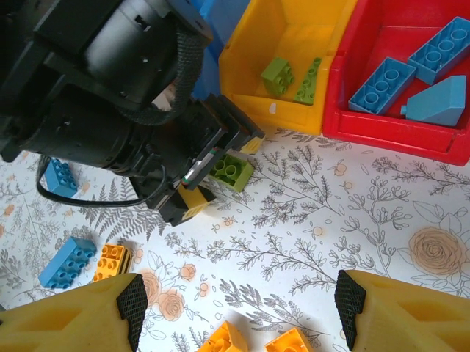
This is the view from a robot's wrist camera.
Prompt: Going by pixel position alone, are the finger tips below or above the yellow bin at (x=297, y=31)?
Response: Below

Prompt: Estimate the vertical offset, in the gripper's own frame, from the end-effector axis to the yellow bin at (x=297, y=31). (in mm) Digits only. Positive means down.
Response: -86

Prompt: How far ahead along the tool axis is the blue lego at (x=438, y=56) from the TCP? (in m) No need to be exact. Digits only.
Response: 0.23

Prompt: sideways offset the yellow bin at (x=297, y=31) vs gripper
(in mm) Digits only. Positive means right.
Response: 83

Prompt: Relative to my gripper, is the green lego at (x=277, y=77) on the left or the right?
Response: right

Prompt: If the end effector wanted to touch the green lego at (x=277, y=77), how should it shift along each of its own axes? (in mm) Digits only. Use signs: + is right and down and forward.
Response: [48, -35, 277]

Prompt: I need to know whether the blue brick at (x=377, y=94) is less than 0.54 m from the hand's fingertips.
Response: Yes

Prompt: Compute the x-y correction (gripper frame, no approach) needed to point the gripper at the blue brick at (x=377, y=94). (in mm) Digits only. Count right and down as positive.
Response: [142, -24]

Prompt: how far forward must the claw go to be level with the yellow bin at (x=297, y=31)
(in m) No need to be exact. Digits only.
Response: 0.36

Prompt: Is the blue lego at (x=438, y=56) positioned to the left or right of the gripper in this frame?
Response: right

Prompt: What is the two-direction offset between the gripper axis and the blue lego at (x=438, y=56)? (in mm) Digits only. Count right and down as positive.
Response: [197, -60]

